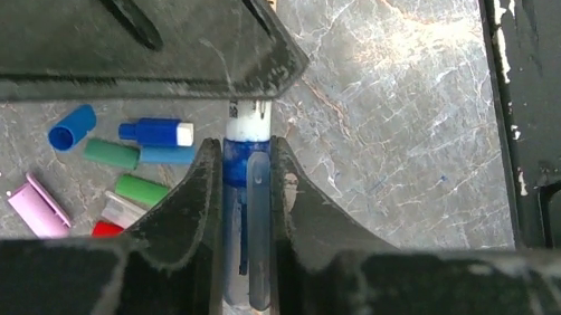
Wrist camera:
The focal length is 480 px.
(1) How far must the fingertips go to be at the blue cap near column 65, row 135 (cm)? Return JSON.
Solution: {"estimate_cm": 14.9}
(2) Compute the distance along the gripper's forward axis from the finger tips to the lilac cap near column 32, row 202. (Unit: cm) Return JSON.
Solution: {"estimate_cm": 4.4}
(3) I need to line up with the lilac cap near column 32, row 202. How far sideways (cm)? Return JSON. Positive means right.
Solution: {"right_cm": -12.5}
